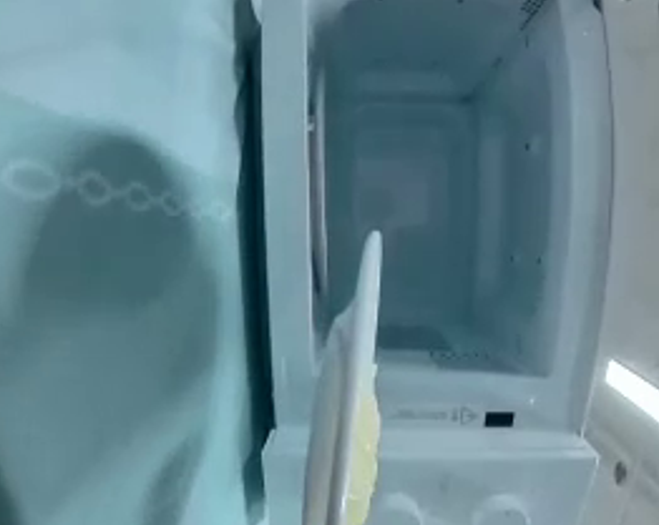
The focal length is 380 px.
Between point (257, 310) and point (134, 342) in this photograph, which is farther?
point (257, 310)

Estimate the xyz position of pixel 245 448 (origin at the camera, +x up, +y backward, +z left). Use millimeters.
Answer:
(-132, -245, 62)

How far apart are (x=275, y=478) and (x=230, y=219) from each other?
0.576 feet

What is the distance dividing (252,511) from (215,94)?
0.951ft

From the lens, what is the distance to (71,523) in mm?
86

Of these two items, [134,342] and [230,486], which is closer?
[134,342]

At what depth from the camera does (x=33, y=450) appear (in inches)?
3.16

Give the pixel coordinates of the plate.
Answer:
(340, 395)

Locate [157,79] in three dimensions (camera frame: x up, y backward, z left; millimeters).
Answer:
(78, -150, 69)

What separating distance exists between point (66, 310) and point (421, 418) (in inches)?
9.58

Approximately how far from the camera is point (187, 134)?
178 mm

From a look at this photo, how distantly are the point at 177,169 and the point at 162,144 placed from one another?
0.016 meters

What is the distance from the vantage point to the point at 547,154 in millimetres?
275

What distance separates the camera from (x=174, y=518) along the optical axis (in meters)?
0.146

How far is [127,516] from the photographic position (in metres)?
0.113

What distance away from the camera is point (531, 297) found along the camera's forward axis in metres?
0.289

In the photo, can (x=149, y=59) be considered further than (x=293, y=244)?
No

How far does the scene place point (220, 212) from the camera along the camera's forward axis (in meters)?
0.217
